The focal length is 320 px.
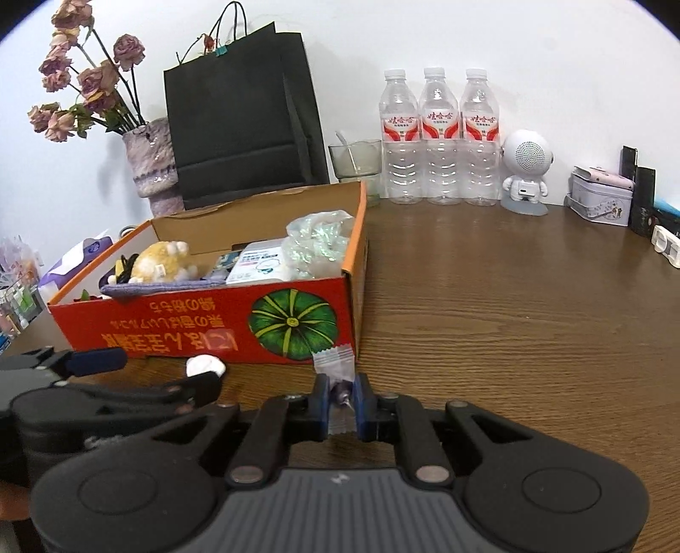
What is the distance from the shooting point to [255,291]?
185 millimetres

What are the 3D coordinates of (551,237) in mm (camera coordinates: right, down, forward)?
(278, -92, 345)

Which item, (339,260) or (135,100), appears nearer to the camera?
(339,260)

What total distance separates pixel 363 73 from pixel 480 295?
42.1 cm

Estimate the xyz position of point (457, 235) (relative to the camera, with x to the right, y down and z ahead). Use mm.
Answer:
(148, -91, 376)

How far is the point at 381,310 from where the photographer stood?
0.265 meters

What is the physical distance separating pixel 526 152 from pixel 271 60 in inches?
15.57

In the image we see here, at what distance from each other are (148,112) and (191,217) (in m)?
0.423

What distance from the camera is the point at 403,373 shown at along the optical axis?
8.04 inches

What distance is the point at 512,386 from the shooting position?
0.178 m

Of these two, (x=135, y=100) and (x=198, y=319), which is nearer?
(x=198, y=319)

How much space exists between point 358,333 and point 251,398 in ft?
0.282

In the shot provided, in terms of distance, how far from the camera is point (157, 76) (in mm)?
471

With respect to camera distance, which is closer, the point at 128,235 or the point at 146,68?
the point at 128,235

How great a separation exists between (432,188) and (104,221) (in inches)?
37.51

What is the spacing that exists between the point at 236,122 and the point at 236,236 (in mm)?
197

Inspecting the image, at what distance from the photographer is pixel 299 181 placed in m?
0.449

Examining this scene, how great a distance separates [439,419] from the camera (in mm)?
87

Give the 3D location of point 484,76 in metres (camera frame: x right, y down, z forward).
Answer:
(0.217, -0.348, 0.347)

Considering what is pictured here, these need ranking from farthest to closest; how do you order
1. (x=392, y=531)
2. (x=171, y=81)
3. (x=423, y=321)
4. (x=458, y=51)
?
(x=171, y=81) > (x=458, y=51) > (x=423, y=321) > (x=392, y=531)

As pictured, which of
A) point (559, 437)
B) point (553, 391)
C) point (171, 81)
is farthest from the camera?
point (171, 81)

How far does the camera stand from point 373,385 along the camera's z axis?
199 mm

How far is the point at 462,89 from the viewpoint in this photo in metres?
0.391
